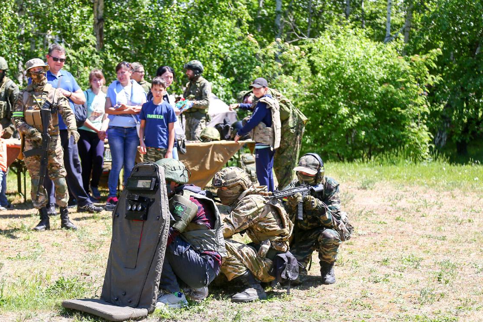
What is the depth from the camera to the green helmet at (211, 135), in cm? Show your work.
Opposite edges: (200, 134), (220, 135)
Physical span parallel to the image plane ≈ 34.3 cm
Span in pixels = sqrt((220 - 200)^2 + (135 - 134)^2) = 20 px
Focal length ≈ 630 px
Depth = focal length * physical span / span in pixels = 630 * 34.3 / 20 = 1080.5 cm
